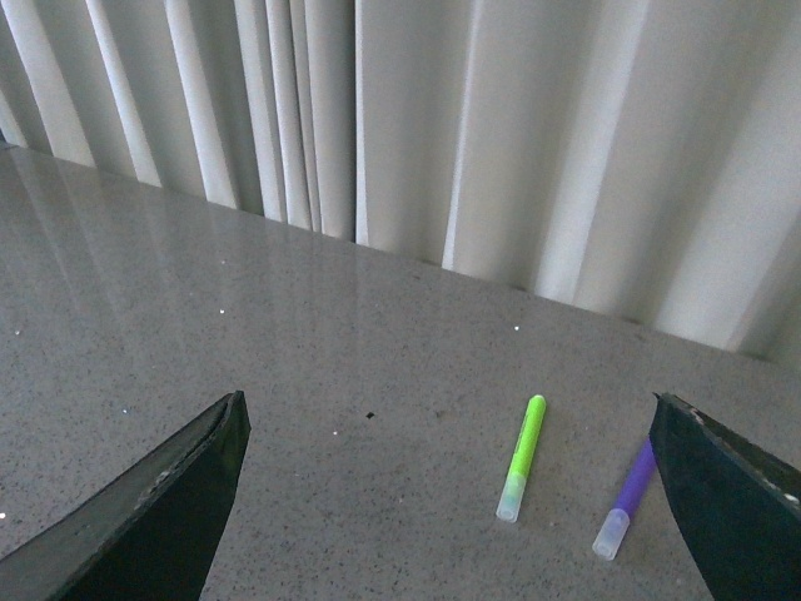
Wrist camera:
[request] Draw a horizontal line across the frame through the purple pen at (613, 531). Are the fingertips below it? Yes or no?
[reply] No.
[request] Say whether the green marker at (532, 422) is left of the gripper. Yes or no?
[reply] No.
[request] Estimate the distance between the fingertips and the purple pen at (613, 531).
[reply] 13.2 in.
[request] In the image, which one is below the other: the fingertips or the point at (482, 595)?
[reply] The point at (482, 595).
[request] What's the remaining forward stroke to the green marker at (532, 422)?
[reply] 10.1 in.
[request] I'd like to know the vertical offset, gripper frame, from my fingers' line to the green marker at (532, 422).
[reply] 9.5 in down.
